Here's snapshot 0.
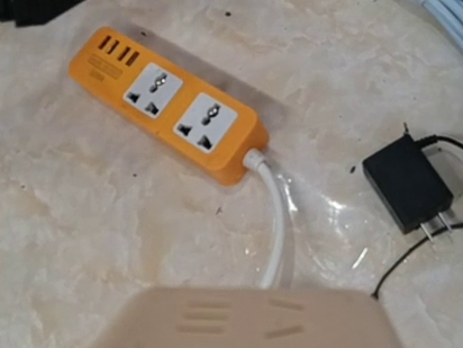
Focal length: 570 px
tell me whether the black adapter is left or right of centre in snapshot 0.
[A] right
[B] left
A
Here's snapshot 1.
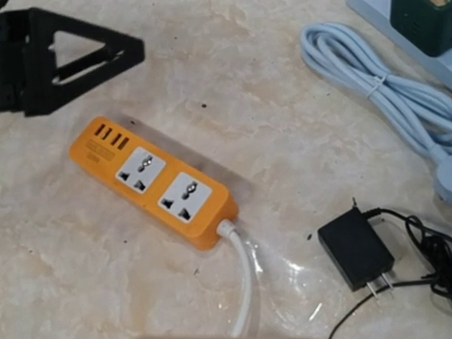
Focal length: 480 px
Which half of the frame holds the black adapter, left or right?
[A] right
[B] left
A
